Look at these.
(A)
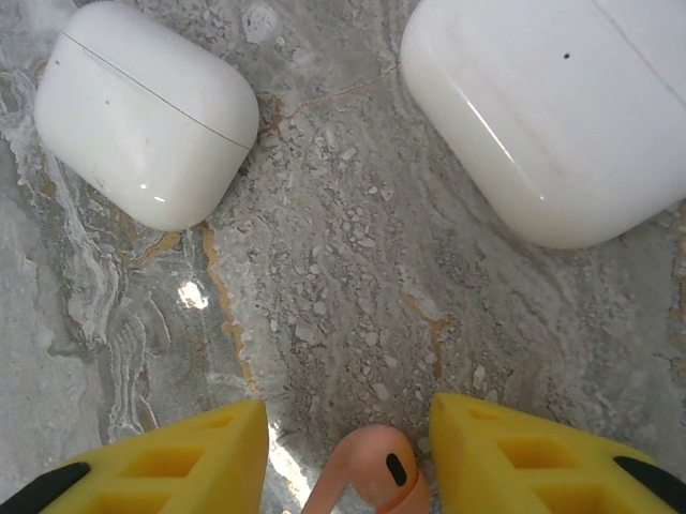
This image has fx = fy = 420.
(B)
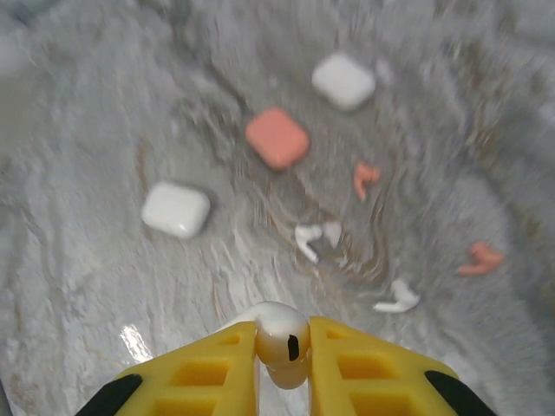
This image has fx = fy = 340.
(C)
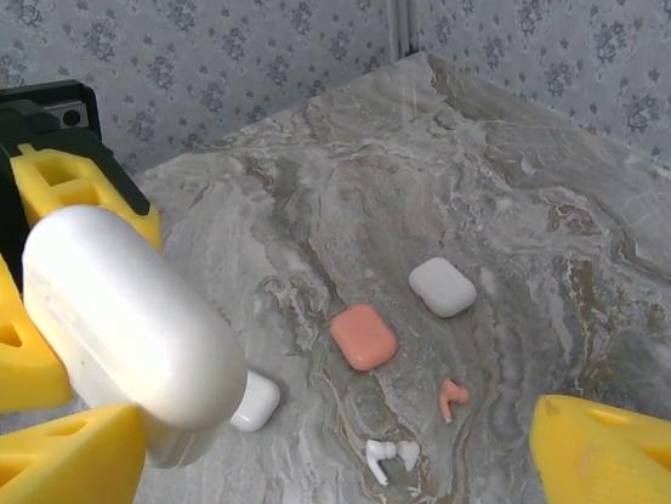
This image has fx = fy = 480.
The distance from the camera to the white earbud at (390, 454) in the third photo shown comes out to 13.8 inches.
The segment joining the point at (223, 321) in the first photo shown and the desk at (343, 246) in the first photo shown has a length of 1.5 inches.
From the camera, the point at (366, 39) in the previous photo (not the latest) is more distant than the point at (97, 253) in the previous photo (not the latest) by 1.9 inches.
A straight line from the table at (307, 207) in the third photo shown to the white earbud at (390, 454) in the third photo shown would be 12.0 inches long.
